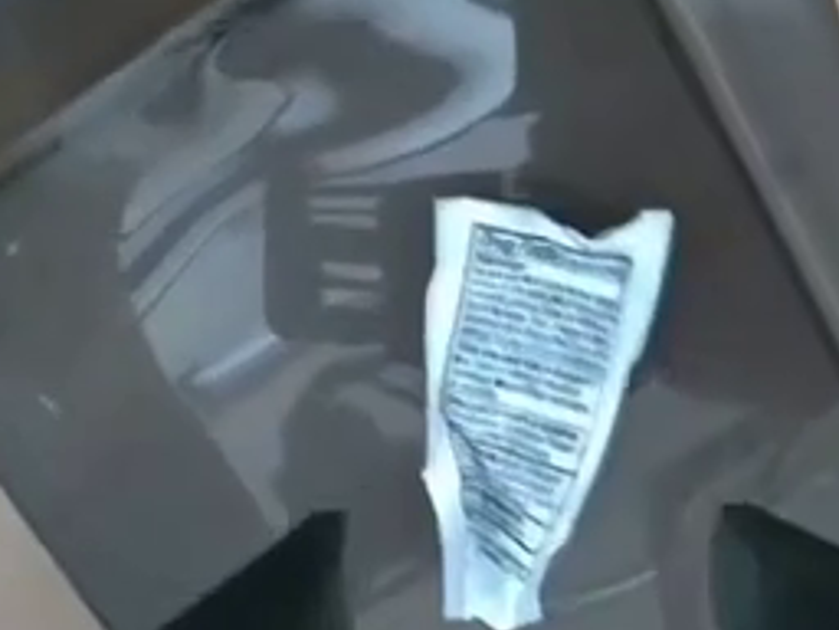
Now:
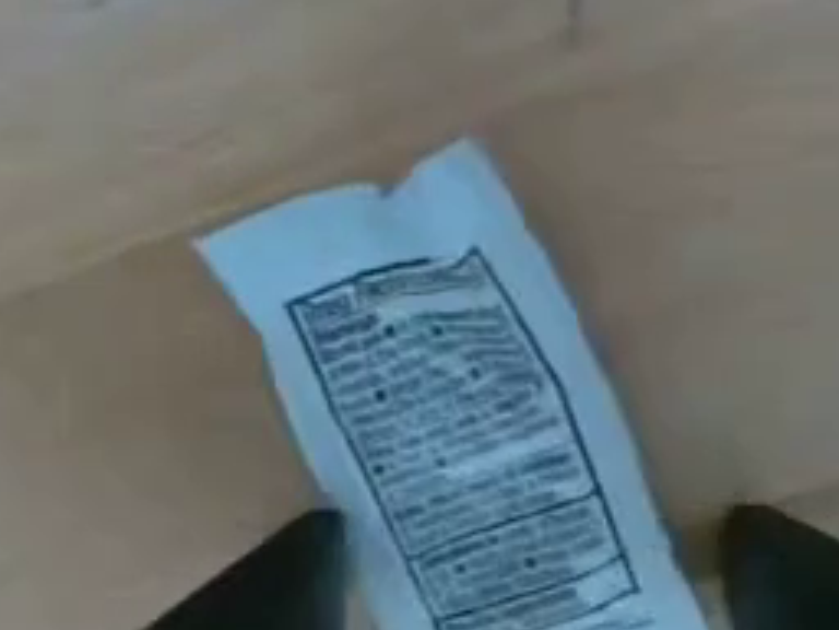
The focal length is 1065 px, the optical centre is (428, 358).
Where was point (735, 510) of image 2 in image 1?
on the gripper
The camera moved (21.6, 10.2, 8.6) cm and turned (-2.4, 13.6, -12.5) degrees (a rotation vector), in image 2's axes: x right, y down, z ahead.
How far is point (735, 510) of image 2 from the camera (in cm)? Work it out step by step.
Match in image 1: it moves with the camera, so can't triangulate
Estimated depth ≈ 10.6 cm
